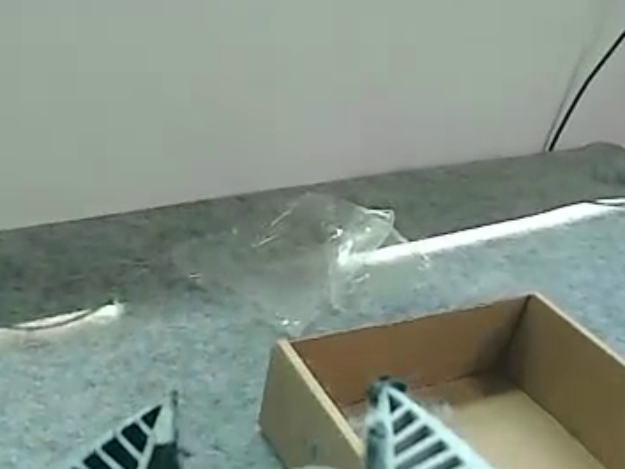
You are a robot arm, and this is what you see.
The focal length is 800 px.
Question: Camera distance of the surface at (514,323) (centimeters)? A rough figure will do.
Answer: Approximately 42 cm.

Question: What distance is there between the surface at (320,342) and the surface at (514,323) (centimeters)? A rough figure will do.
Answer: Approximately 12 cm.

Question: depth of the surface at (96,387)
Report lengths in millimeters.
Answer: Approximately 370 mm.

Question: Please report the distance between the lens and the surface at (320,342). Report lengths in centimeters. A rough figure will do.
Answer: Approximately 35 cm.

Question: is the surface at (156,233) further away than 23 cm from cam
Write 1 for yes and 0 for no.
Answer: 1

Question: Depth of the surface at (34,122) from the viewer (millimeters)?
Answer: Approximately 461 mm.

